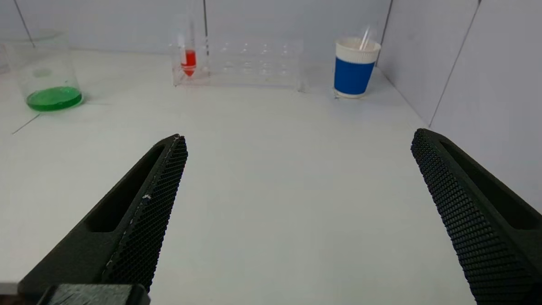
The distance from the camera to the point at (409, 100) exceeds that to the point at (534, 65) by 0.254 meters.
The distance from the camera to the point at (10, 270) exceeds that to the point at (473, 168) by 0.142 meters.
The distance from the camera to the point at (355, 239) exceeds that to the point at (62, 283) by 0.214 meters.
